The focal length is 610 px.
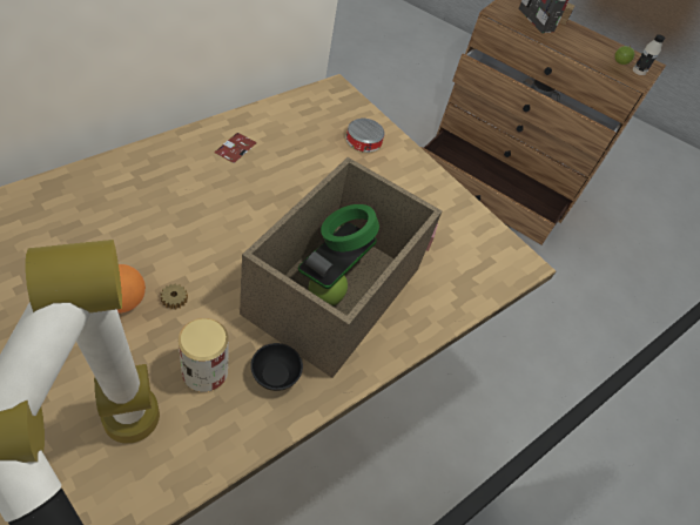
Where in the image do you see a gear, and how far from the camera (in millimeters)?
(174, 301), 1038 millimeters

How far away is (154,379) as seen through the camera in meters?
0.96

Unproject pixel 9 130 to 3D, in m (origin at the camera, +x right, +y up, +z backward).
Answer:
(-0.657, 0.254, -1.151)

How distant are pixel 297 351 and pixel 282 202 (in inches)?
13.94

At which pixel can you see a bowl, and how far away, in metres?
[276,367], 1.006 metres

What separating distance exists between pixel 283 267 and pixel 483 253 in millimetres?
422

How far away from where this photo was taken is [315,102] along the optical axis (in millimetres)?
1463

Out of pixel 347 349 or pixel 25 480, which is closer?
pixel 25 480

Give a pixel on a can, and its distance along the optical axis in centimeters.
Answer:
(203,354), 88.1 centimeters

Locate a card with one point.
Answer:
[235, 147]

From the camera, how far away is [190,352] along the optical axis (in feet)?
2.88

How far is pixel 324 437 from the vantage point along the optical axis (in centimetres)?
186.2

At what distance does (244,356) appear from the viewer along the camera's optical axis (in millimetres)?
1012

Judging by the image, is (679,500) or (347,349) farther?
(679,500)

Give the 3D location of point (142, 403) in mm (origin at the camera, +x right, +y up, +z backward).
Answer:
(-286, -194, -824)

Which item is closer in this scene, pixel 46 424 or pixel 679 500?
pixel 46 424

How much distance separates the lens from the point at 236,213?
120.5 centimetres

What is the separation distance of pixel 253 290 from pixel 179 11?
0.62 m

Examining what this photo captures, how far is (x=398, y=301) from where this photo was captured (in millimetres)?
1137

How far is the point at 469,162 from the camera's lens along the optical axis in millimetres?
2764

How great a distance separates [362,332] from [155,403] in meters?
0.35
